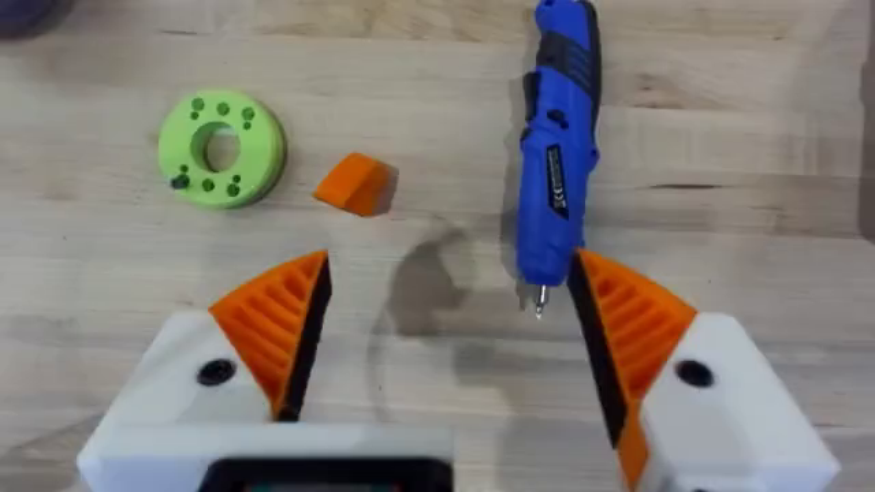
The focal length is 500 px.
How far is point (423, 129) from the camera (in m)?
0.38
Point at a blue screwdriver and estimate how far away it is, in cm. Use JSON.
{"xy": [563, 82], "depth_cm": 34.3}
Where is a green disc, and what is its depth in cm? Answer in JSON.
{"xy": [216, 110], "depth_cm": 36.8}
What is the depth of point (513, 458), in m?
0.38
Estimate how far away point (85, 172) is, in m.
0.39
